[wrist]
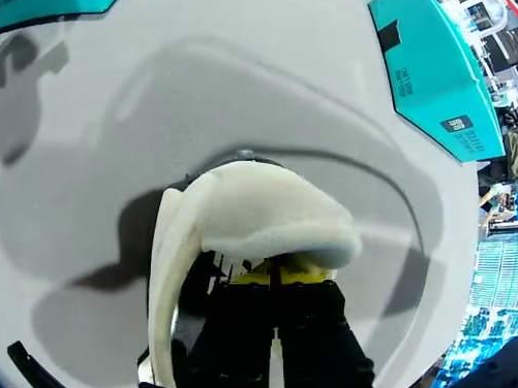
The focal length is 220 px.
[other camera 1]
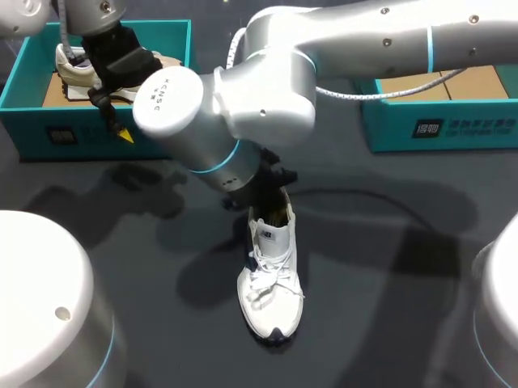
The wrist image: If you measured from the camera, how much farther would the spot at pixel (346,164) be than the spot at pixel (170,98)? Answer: roughly 0.061 meters
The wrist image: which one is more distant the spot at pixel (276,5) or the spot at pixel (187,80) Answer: the spot at pixel (276,5)
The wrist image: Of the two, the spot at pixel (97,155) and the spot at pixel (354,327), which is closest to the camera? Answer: the spot at pixel (97,155)
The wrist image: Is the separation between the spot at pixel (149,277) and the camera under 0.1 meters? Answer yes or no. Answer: no
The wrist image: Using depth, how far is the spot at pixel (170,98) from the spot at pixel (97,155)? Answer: roughly 0.073 meters
